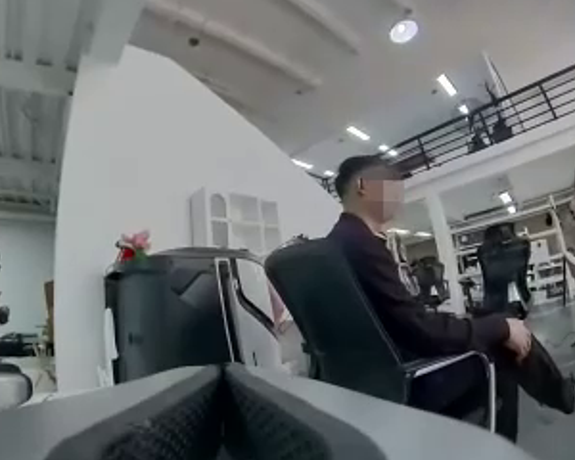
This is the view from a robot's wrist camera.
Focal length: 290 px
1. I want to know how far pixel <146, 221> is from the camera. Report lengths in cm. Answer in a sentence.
The camera sees pixel <146, 221> at a depth of 232.6 cm.
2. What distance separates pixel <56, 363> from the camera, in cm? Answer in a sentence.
Relative to the camera, pixel <56, 363> sits at a depth of 103.4 cm.
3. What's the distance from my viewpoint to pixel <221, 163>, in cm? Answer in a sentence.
Pixel <221, 163> appears at a camera distance of 313.2 cm.
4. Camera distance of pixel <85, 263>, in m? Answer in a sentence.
Measured from the camera, pixel <85, 263> is 1.225 m away.
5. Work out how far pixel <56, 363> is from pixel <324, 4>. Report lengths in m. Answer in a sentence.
Pixel <56, 363> and pixel <324, 4> are 7.183 m apart.
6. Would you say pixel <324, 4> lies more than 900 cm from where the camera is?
no
